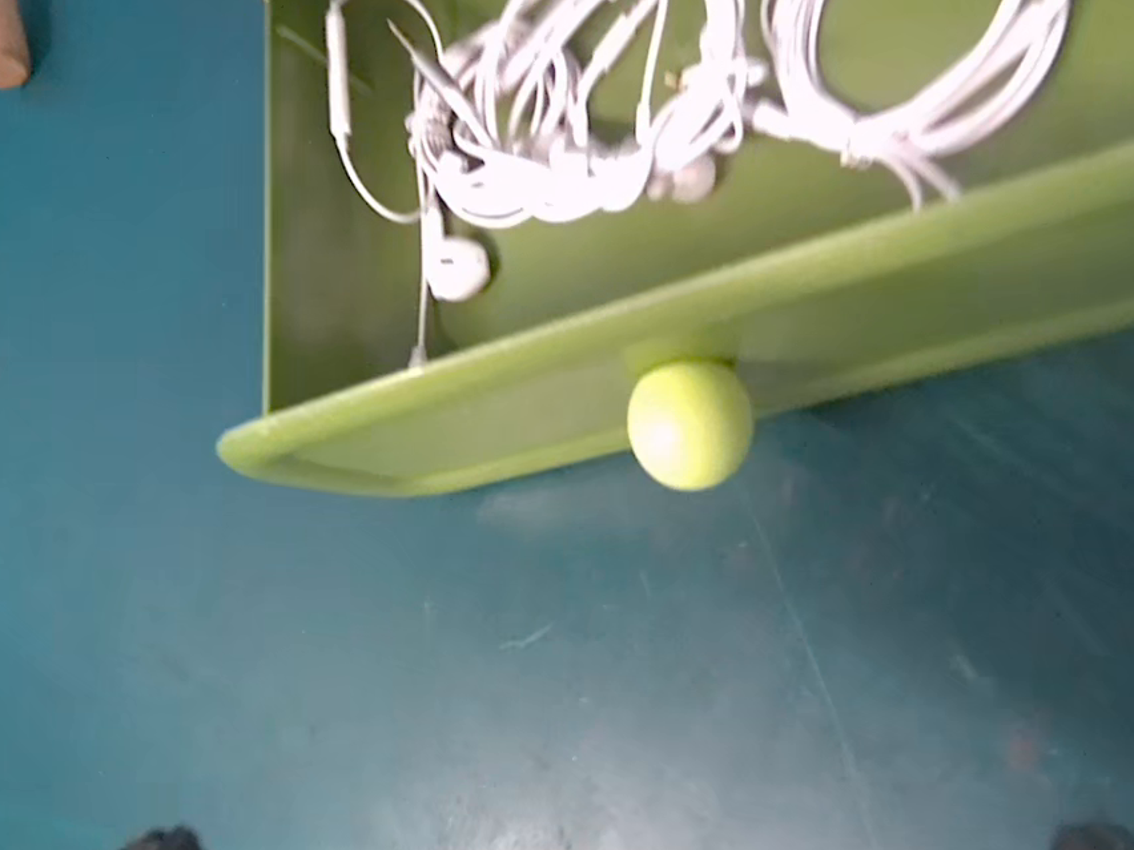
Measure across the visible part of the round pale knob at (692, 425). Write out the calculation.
Real span: about 2.3 cm
Endpoints: (627, 425), (752, 425)
Span in pixels = 752 - 627 = 125 px
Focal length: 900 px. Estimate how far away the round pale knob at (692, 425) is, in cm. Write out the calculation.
Depth = focal length * real span / span in pixels = 900 * 2.3 / 125 = 16.6 cm
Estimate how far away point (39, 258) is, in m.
0.363
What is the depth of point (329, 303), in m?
0.218
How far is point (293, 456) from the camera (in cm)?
18.3
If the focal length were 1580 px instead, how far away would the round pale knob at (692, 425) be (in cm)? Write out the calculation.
Depth = focal length * real span / span in pixels = 1580 * 2.3 / 125 = 29.1 cm
